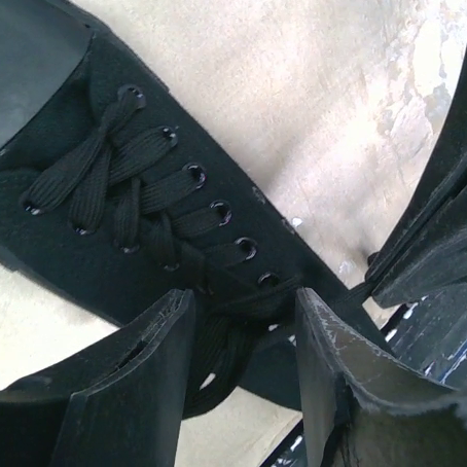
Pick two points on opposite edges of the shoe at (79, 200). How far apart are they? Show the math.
Physical size ~ 8.1 cm
Edge pixels: (21, 271), (168, 93)
Apparent size = sqrt((168 - 21)**2 + (271 - 93)**2) = 231 px
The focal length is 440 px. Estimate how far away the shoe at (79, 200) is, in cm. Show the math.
Depth = focal length * physical size / apparent size = 440 * 8.1 / 231 = 15.4 cm
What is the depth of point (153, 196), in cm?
15.1
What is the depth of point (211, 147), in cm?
16.0
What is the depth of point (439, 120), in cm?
27.7
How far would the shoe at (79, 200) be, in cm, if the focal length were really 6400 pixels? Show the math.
Depth = focal length * physical size / apparent size = 6400 * 8.1 / 231 = 224.4 cm
